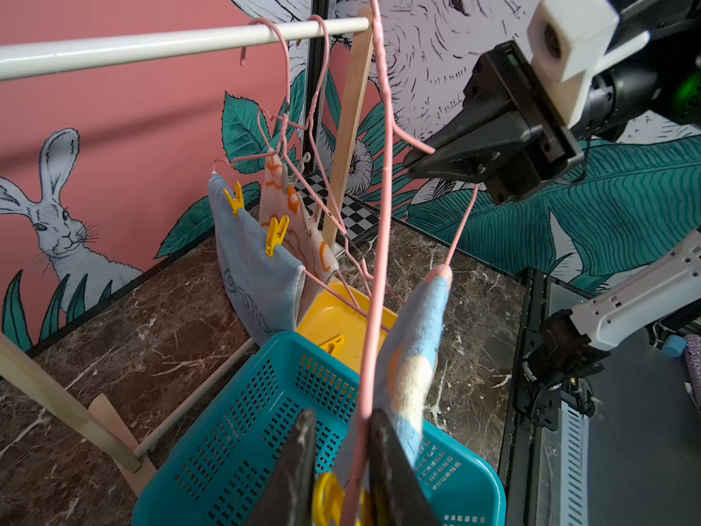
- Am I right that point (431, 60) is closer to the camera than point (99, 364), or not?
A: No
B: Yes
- A
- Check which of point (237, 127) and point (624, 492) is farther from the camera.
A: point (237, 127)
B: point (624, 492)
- A
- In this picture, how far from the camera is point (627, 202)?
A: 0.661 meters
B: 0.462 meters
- A
